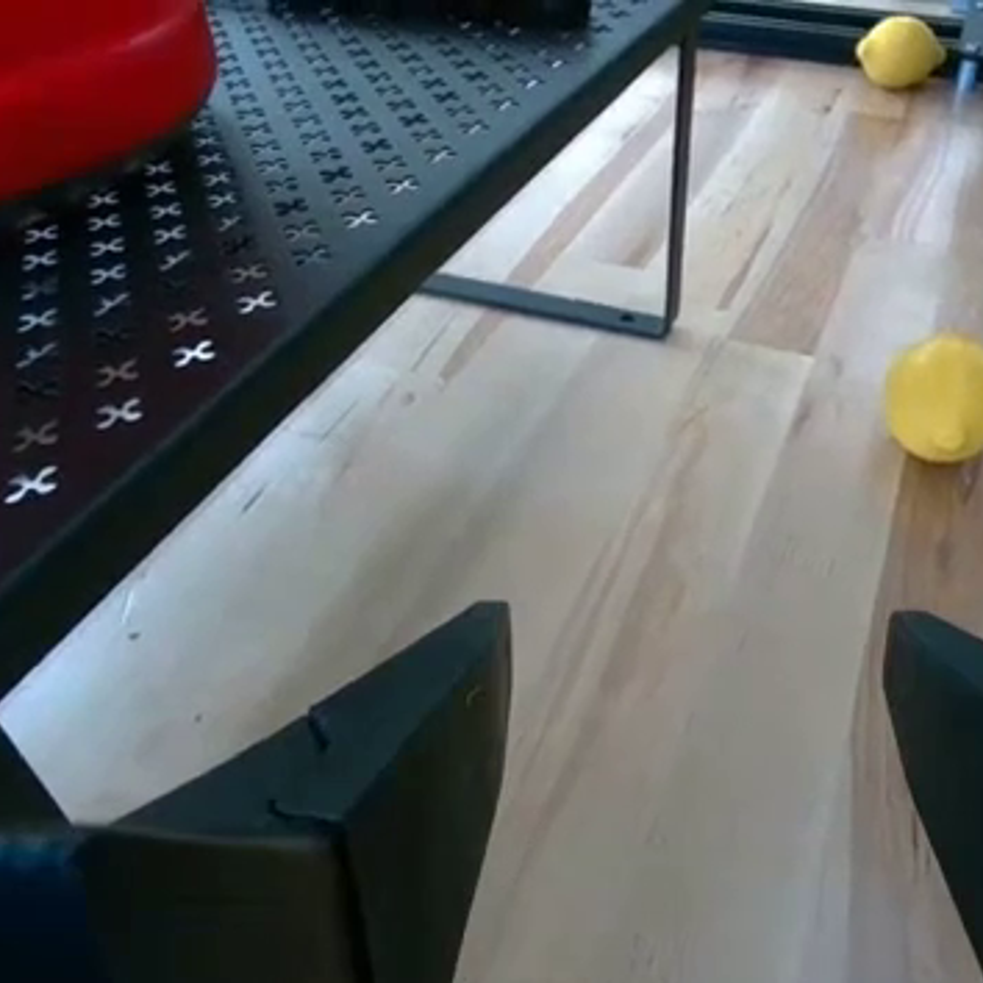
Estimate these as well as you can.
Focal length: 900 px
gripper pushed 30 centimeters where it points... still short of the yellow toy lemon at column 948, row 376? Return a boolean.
false
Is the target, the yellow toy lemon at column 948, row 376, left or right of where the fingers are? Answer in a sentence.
With the gripper as reference, the yellow toy lemon at column 948, row 376 sits to the right.
